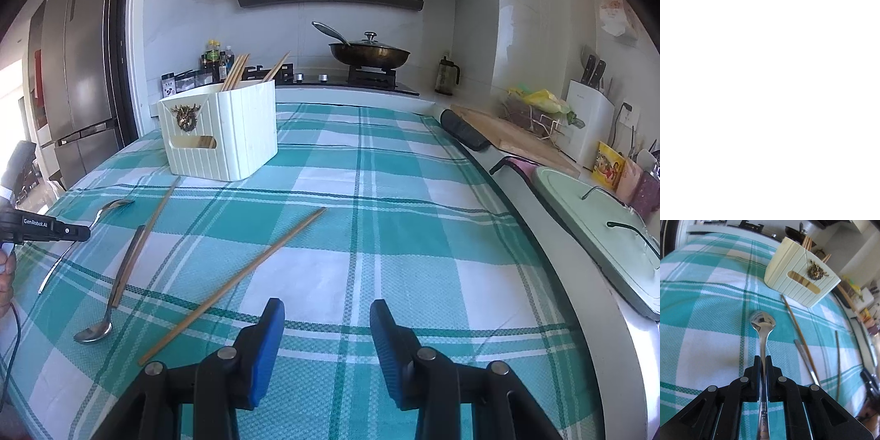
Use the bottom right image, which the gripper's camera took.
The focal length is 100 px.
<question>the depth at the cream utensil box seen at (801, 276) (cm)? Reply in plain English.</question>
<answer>Looks like 19.9 cm.</answer>
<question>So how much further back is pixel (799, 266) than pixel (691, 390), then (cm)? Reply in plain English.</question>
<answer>Around 10.6 cm deeper.</answer>
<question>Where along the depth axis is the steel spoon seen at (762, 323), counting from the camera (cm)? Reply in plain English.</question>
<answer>Approximately 15.2 cm.</answer>
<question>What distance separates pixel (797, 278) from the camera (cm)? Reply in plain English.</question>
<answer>Its depth is about 20.7 cm.</answer>
